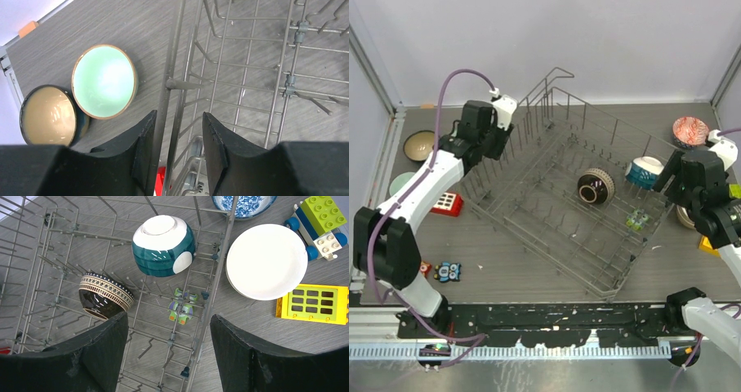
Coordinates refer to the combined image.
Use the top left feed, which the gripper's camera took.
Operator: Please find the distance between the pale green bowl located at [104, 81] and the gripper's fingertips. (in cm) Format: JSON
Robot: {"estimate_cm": 22.5}
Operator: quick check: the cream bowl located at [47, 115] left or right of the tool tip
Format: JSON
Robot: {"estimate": "left"}
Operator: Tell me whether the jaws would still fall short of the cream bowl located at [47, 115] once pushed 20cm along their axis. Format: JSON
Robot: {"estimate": false}
